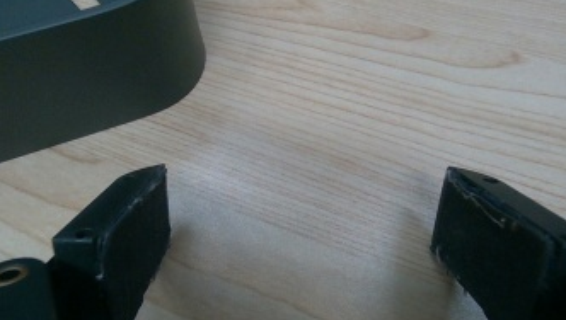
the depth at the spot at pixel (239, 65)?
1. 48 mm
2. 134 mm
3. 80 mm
2
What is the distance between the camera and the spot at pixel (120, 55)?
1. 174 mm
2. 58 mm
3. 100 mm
3
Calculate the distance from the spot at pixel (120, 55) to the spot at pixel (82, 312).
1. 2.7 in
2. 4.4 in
1
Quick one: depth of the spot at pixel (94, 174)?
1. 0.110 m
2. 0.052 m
1
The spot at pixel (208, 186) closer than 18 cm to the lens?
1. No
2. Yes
2
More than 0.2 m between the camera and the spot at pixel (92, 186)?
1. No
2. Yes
1
